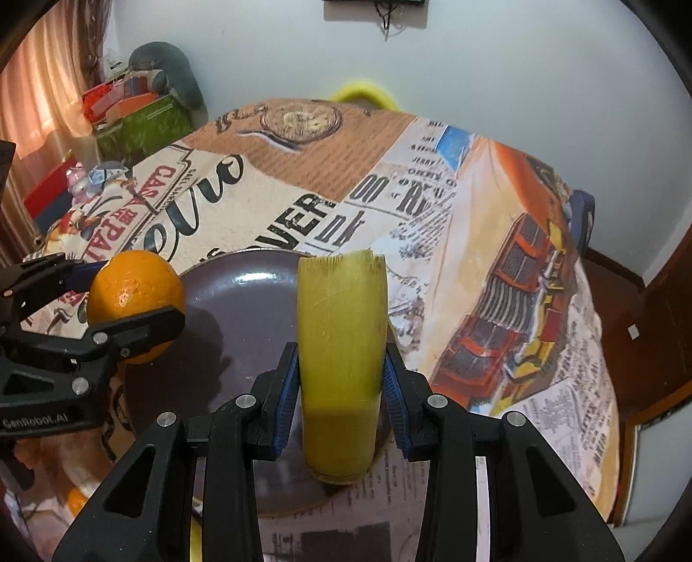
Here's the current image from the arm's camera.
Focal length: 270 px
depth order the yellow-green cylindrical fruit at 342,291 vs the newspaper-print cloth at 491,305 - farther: the newspaper-print cloth
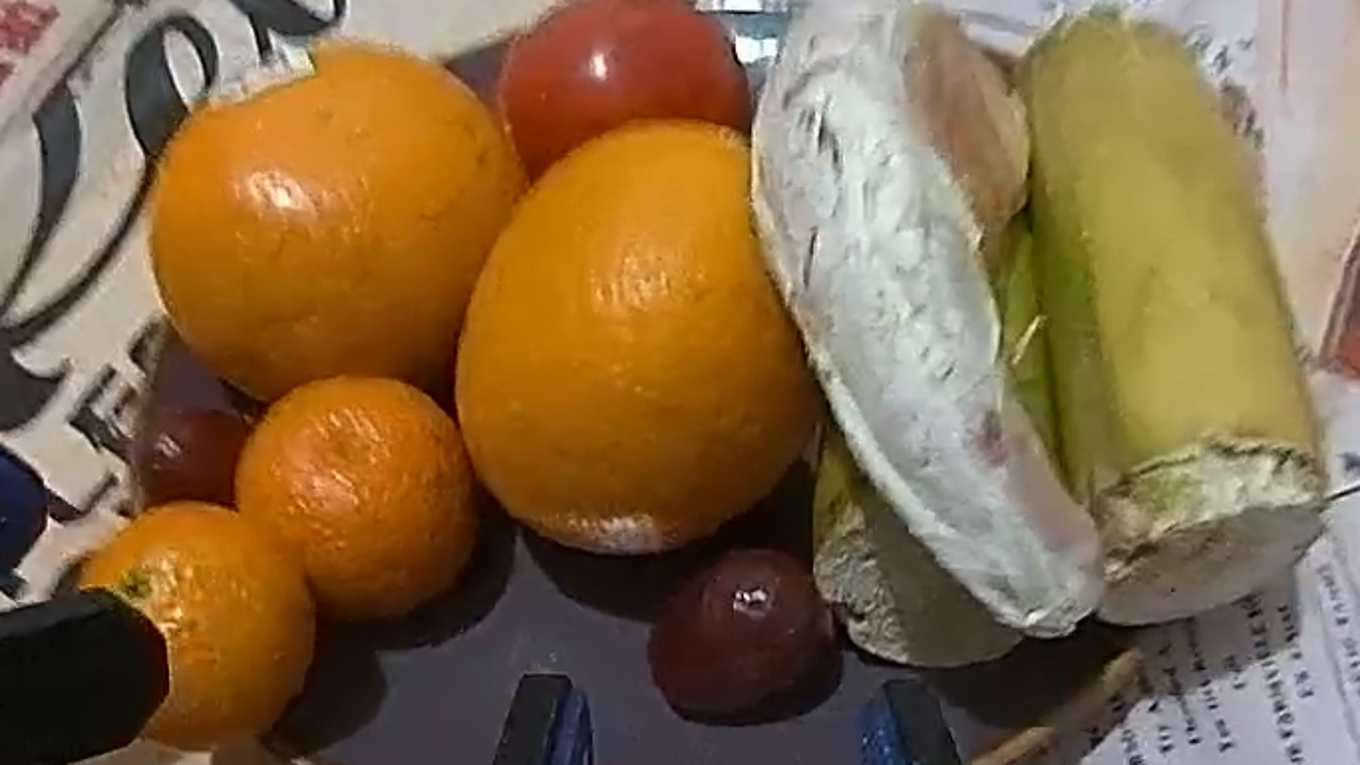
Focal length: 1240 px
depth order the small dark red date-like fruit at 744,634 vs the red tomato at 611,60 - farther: the red tomato
